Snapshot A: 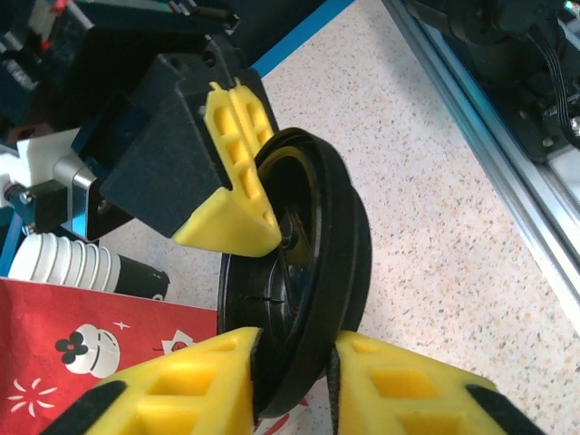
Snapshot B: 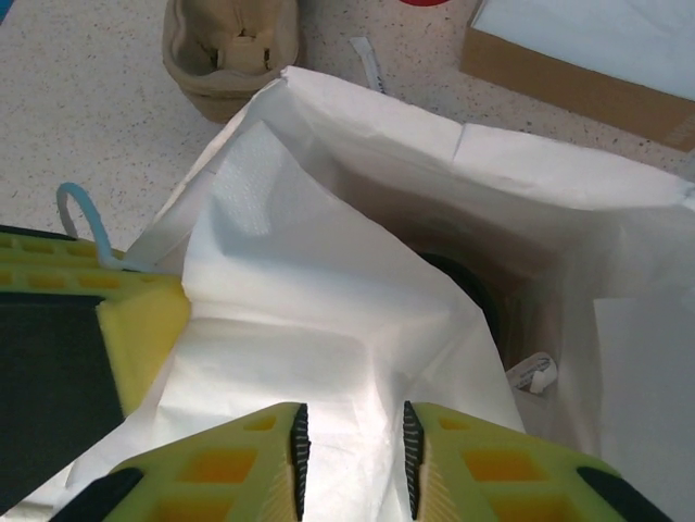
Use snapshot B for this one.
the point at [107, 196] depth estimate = 42.4 cm
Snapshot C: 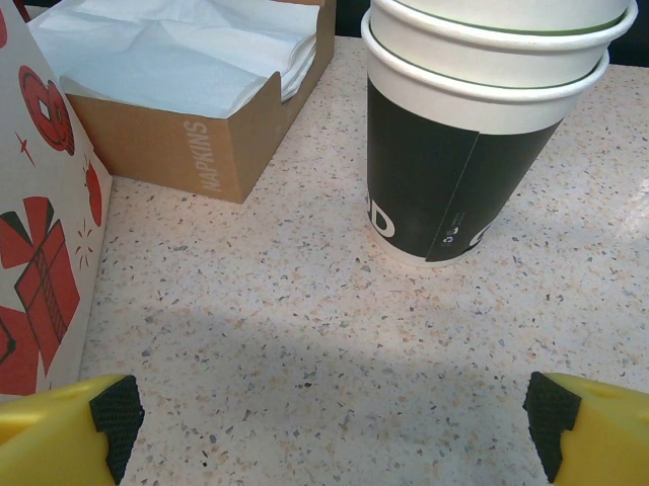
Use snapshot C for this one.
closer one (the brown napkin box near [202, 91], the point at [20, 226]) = the point at [20, 226]
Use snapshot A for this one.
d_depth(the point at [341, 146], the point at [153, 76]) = 31.0 cm
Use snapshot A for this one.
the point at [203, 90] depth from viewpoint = 11.6 cm
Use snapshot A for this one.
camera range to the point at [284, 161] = 12.3 cm
